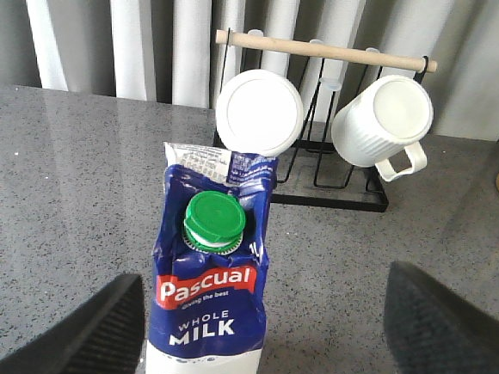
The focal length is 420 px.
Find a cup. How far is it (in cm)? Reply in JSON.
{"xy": [385, 122], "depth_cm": 42.8}
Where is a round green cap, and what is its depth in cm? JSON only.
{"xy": [215, 221], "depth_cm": 20.8}
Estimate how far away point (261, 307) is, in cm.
23.4
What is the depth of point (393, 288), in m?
0.10
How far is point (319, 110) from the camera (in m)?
0.67
